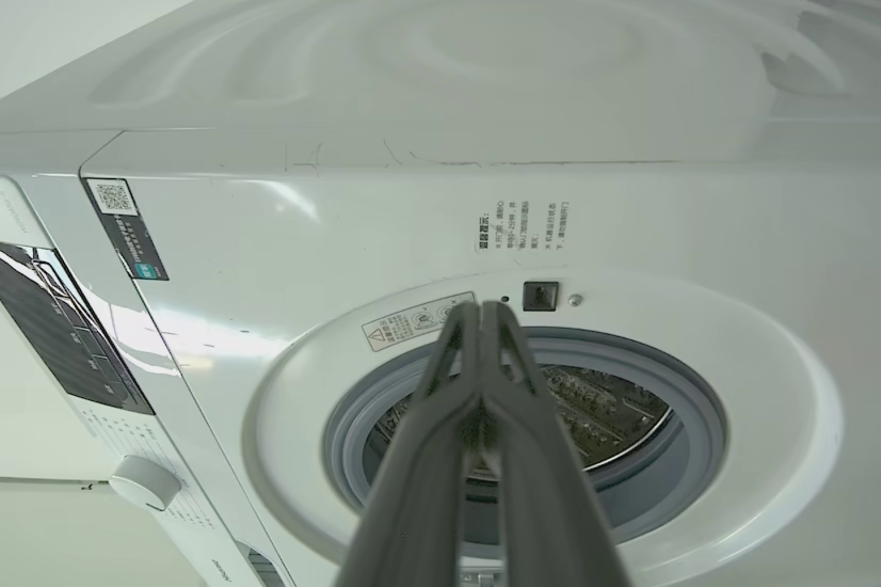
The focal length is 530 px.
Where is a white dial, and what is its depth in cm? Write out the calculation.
Position in the image: (143, 481)
Edges: (117, 470), (173, 498)
Size in the image = √((173 - 117)² + (498 - 470)²) = 63 px
Actual size ≈ 5.1 cm
Distance from the camera = focal length · actual size / size in the image = 530 · 5.1 / 63 = 42.9 cm
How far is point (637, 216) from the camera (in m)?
0.274
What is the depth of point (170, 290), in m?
0.309
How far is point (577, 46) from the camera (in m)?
0.429
